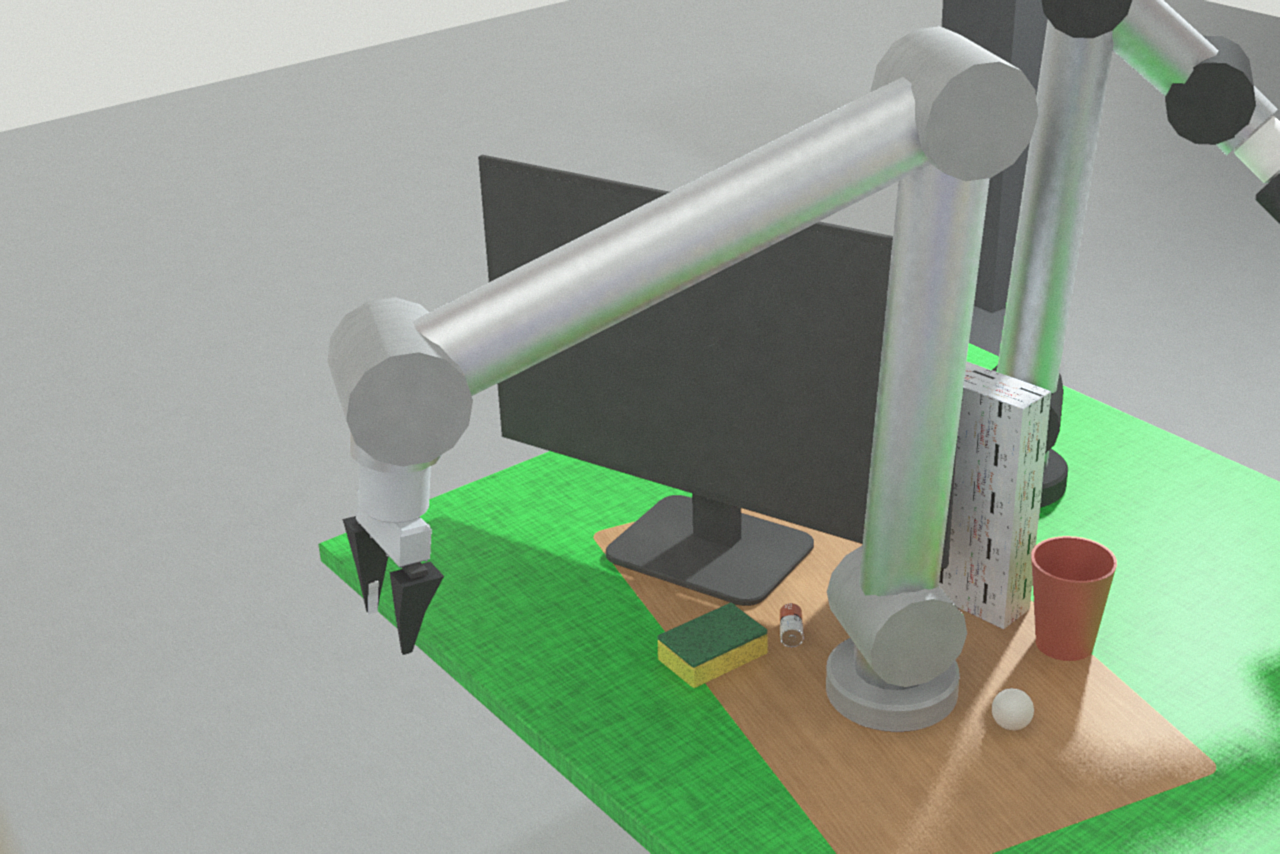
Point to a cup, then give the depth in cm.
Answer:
[1069, 601], 181.0 cm

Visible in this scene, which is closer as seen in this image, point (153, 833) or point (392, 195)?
point (153, 833)

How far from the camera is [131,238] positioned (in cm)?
475.2

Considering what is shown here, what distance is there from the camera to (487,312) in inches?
56.59

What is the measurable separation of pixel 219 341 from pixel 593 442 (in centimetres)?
228.2

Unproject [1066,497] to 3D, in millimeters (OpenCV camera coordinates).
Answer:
(546, 90, 2158)

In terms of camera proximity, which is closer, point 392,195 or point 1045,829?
point 1045,829

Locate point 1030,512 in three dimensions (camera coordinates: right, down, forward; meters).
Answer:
(0.433, 0.095, 1.867)

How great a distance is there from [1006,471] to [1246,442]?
6.360 ft

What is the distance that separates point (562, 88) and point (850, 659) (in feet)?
14.006

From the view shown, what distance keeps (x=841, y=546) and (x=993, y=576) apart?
0.771 feet

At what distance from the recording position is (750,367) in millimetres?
1912

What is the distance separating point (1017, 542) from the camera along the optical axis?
1868 millimetres

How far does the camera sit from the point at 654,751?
1751 mm

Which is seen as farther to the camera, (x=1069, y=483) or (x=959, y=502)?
(x=1069, y=483)

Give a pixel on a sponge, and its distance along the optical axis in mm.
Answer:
[712,644], 1852 mm

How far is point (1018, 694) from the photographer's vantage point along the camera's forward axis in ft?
5.725

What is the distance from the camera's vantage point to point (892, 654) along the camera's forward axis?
5.638 ft

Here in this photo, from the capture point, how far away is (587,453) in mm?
2112
